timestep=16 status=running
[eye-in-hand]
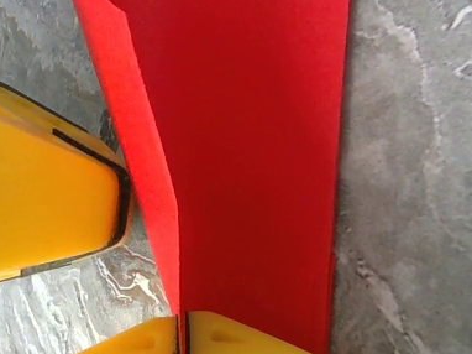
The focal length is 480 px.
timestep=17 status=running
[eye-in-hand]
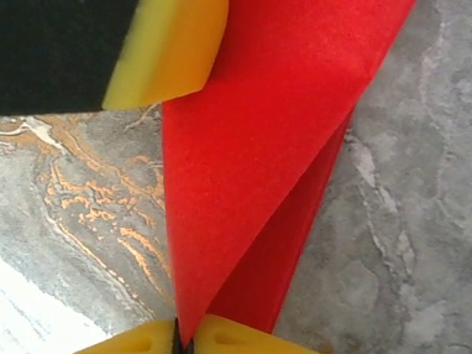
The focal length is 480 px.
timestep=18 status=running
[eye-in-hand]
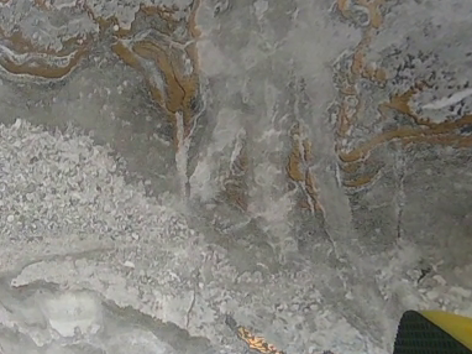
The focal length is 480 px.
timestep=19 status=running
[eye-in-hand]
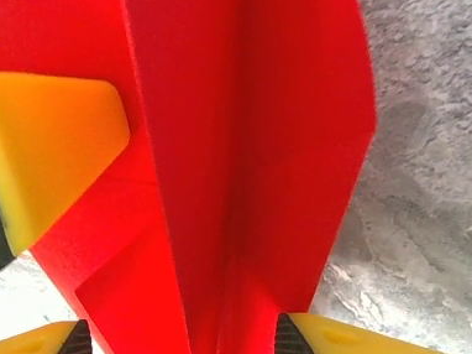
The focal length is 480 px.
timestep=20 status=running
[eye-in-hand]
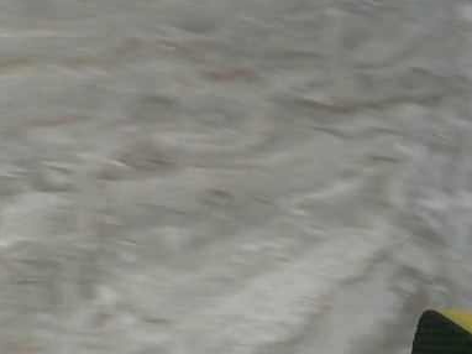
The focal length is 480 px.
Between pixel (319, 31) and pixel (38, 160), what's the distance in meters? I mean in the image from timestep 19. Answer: About 0.061 m apart.
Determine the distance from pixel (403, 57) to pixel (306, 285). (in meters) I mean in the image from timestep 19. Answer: My estimate is 0.052 m.
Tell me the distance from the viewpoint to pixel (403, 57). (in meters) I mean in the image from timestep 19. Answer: 0.103 m.
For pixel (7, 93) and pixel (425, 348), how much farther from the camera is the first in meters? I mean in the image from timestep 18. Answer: Estimated 0.059 m.
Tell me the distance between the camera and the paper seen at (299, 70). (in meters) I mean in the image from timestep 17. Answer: Estimated at 0.089 m.
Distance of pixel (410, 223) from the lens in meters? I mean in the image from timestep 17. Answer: 0.095 m from the camera.
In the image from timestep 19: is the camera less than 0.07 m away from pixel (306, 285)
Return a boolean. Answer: False
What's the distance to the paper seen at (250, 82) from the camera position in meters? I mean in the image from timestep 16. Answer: The depth is 0.097 m.
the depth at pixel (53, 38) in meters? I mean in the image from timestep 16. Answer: Maybe 0.178 m.
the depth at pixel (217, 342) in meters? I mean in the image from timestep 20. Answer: About 0.273 m from the camera.
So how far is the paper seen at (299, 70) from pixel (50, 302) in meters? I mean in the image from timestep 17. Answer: It comes to 0.071 m.
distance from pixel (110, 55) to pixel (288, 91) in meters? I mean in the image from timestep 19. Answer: Looks like 0.042 m.
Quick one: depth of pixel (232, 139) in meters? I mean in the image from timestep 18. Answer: About 0.124 m.
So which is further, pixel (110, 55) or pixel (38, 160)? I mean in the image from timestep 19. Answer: I'd go with pixel (110, 55).
